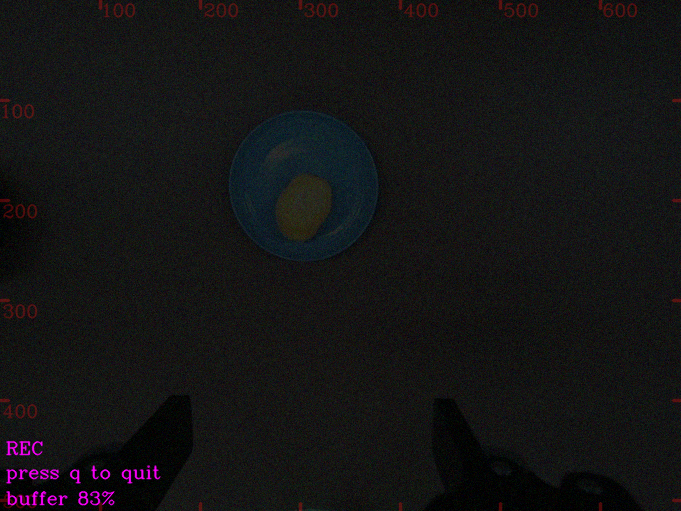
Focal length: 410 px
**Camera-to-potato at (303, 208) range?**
Looks like 53.2cm.

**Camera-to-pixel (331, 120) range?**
54.6cm or so.

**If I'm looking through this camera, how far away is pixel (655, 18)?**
That's 54.8cm.

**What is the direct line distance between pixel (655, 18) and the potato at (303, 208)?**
They're about 53.5cm apart.

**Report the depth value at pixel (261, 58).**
Somewhere near 54.0cm.

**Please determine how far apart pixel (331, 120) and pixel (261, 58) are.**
Straight line: 12.4cm.

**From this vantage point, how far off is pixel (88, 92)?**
Roughly 54.2cm.

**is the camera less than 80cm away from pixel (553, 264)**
yep

